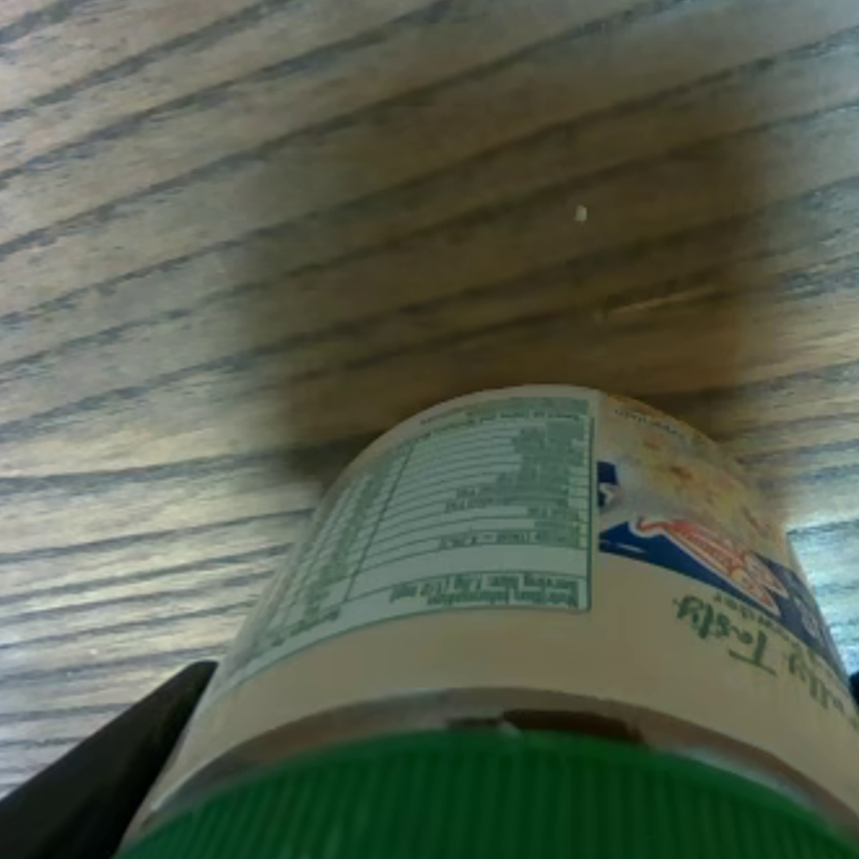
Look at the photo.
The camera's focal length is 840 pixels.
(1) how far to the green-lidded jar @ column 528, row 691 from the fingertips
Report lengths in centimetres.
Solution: About 3.6 centimetres.
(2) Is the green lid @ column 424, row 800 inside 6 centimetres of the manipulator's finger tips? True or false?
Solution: true
